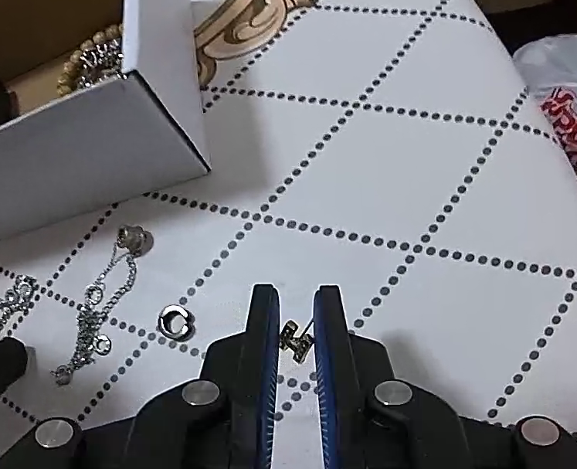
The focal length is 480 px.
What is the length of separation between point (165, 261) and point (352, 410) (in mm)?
126

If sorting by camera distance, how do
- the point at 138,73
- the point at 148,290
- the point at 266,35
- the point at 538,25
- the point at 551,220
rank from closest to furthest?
1. the point at 138,73
2. the point at 551,220
3. the point at 148,290
4. the point at 266,35
5. the point at 538,25

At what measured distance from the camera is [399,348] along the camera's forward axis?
0.159 metres

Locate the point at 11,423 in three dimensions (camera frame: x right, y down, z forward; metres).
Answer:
(-0.125, 0.090, 0.180)

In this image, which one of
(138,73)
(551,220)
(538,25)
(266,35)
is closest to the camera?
(138,73)

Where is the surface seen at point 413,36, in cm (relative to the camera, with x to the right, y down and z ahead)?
(5.8, -9.0, 20.0)

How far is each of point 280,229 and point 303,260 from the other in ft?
0.052

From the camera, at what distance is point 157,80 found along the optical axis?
0.153 meters

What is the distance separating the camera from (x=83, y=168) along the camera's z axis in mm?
175

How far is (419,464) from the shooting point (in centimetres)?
6.6

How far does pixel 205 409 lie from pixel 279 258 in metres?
0.104

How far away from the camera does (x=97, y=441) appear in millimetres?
76

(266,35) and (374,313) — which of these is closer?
(374,313)

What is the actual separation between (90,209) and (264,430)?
16.1 centimetres

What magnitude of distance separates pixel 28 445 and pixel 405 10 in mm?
224

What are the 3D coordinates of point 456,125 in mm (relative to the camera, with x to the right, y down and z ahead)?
(68, -43, 181)

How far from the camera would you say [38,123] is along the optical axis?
5.66 inches

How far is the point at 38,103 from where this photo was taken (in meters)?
0.241

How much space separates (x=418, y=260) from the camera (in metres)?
0.167

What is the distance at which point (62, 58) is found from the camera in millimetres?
250

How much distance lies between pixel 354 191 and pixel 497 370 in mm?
86

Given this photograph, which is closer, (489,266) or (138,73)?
(138,73)

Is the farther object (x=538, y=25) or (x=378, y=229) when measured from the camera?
(x=538, y=25)
